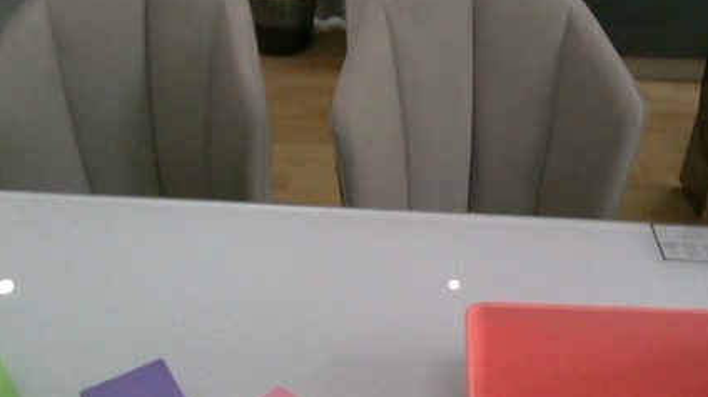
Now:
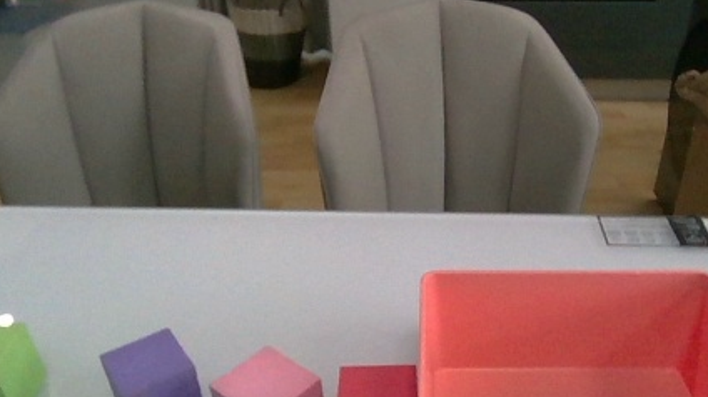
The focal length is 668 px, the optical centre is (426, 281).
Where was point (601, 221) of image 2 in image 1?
[655, 230]
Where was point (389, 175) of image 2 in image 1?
[411, 166]
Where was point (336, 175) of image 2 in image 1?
[354, 164]
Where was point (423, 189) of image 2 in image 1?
[446, 181]
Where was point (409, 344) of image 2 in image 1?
[443, 382]
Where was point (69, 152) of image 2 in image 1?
[61, 127]
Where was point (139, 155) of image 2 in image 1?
[138, 133]
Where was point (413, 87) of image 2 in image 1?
[441, 67]
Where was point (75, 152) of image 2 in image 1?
[69, 127]
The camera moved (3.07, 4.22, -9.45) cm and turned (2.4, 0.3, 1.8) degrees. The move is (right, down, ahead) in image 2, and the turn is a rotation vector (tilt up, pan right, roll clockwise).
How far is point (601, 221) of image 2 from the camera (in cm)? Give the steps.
Same point in image 1: (655, 230)
Lens distortion: small
With the camera's turn undone = (655, 230) rotated by (-2.4, -0.3, -1.8) degrees = (649, 251)
Parallax in x = 649 - 601 = 48 px
Pixels from centre = 649 - 426 = 223 px
Depth = (focal length * move right - pixels from centre * move ahead) / parallax = (668 * 3.07 - 223 * (-9.45)) / 48 = (2050.76 - (-2107.35)) / 48 = 4158.11 / 48 = 86.6 cm
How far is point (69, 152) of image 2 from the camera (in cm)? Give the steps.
Same point in image 1: (61, 127)
Lens distortion: small
With the camera's turn undone = (61, 127) rotated by (-2.4, -0.3, -1.8) degrees = (55, 167)
Parallax in y = 167 - 152 = 15 px
Pixels from centre = 167 - 281 = -114 px
Depth = (focal length * move down - pixels from centre * move ahead) / parallax = (668 * 4.22 - (-114) * (-9.45)) / 15 = (2818.96 - 1077.3) / 15 = 1741.66 / 15 = 116.1 cm
